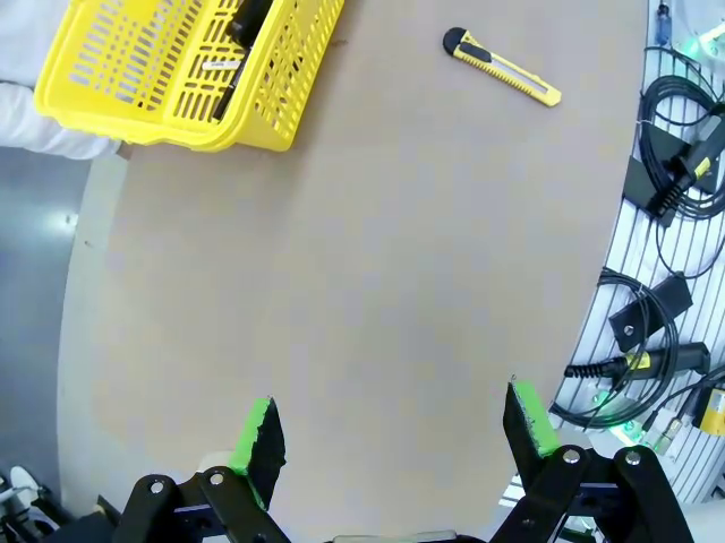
Seen from the camera, the spot at pixel (313, 454) lies at a depth of 46.1 centimetres.
The spot at pixel (690, 300) lies at a distance from the spot at pixel (313, 454) of about 59.6 centimetres.
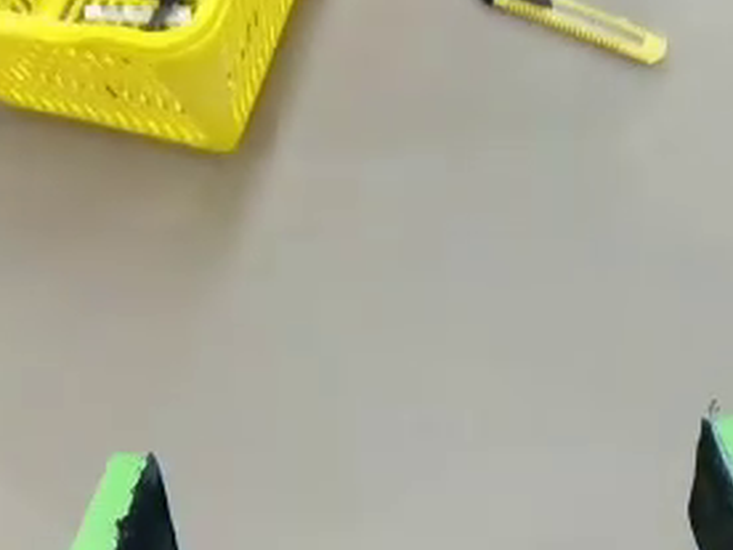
Seen from the camera, the spot at pixel (333, 67) lies at a depth of 65.7 centimetres.
The spot at pixel (333, 67) lies at a distance from the spot at pixel (176, 248) of about 16.6 centimetres.
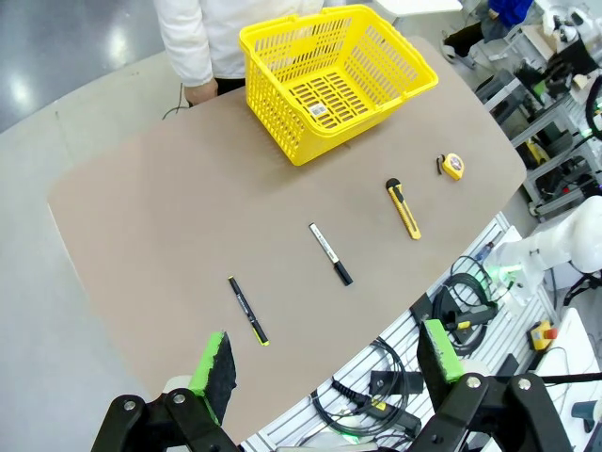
Seen from the camera, the spot at pixel (556, 137) lies at a depth of 220.9 centimetres.
The spot at pixel (424, 250) lies at a distance from the spot at pixel (442, 242) of about 5.8 centimetres.
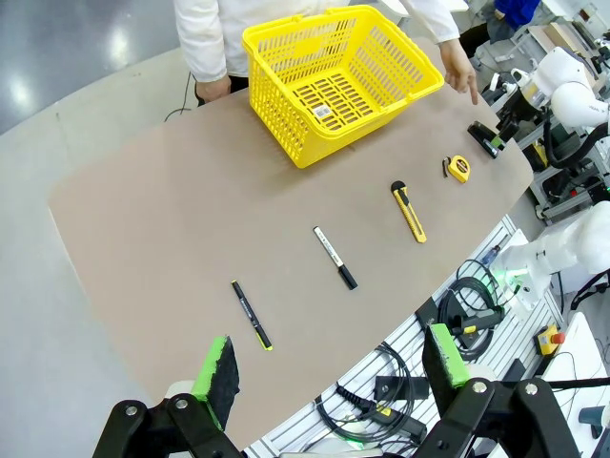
Seen from the camera, the spot at pixel (568, 64) lies at a depth of 54.2 centimetres.
The spot at pixel (183, 242) lies at a distance from the spot at pixel (568, 64) of about 90.0 centimetres.
